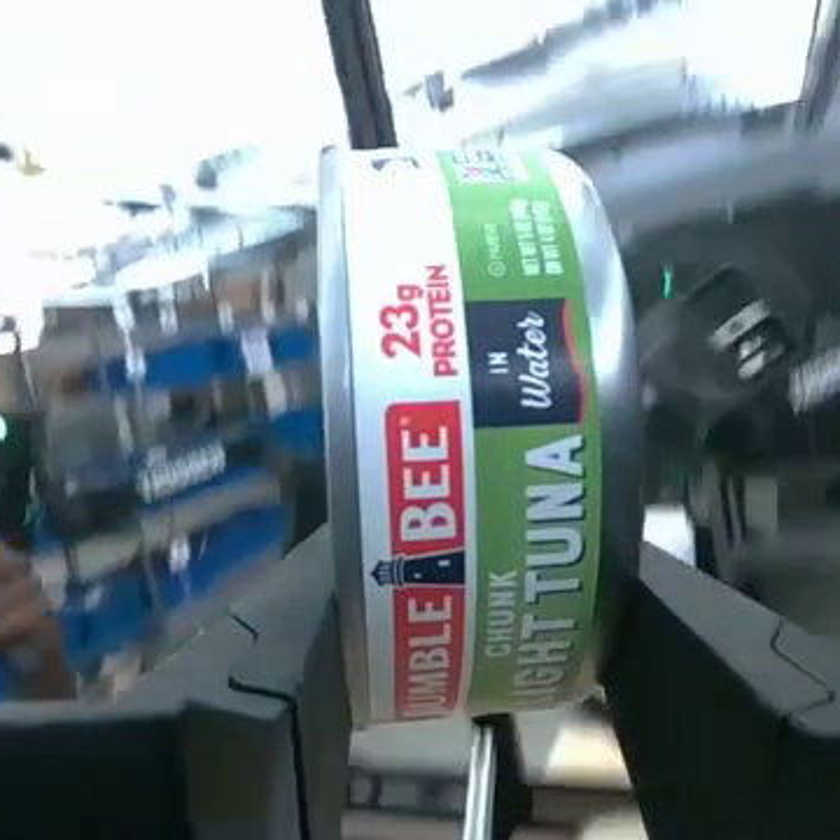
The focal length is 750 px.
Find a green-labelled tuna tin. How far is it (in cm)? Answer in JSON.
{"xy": [474, 432], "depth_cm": 8.0}
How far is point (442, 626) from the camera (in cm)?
8.4
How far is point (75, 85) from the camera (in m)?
3.364
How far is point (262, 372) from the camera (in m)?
4.118
